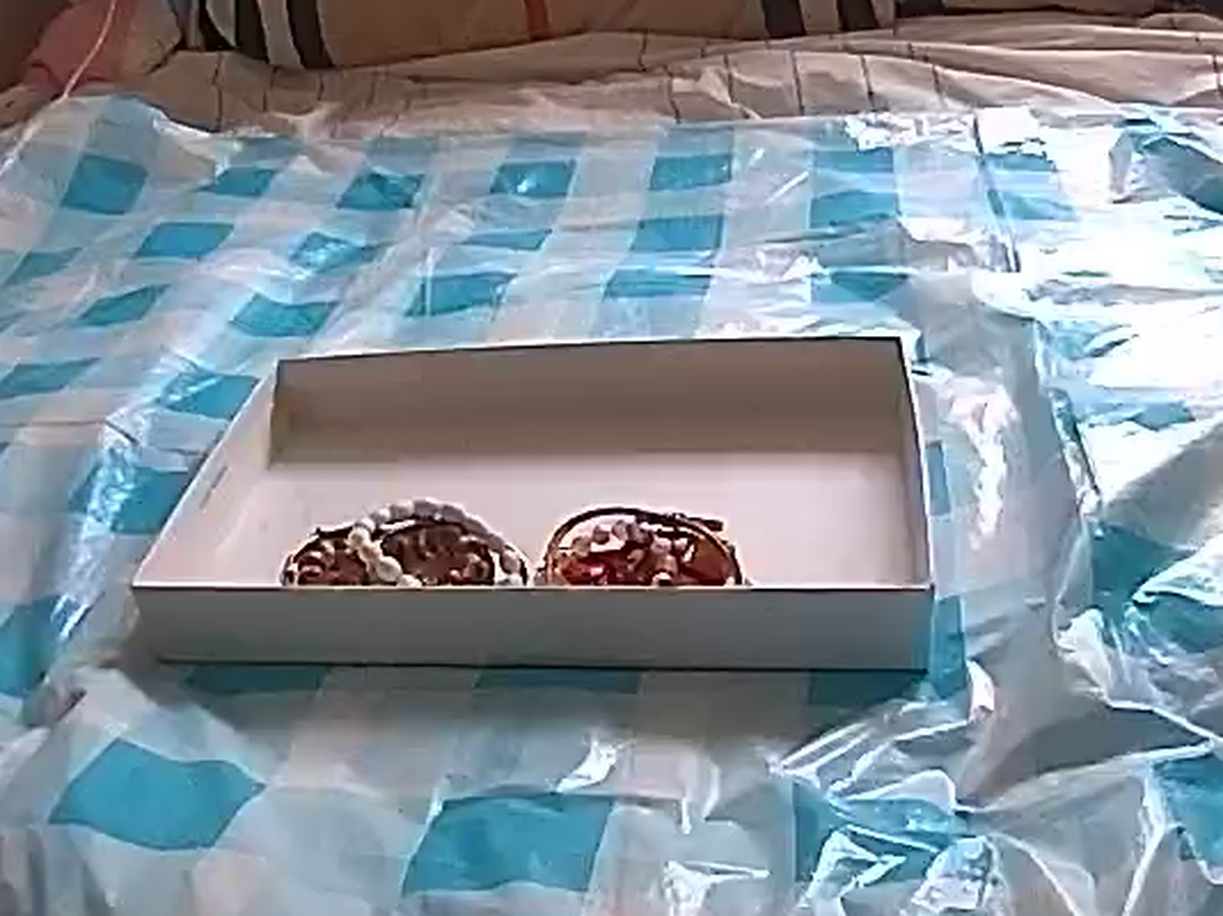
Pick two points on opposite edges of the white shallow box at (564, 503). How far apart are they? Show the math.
Physical size: about 30.4 cm
Edge pixels: (179, 503), (924, 503)
Size in pixels = 924 - 179 = 745 px
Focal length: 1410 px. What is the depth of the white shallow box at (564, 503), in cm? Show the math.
Depth = focal length * physical size / size in pixels = 1410 * 30.4 / 745 = 57.5 cm
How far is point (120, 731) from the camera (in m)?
0.463
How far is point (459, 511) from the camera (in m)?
0.540
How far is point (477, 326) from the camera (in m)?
0.755
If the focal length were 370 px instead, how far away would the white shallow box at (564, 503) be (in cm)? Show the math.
Depth = focal length * physical size / size in pixels = 370 * 30.4 / 745 = 15.1 cm
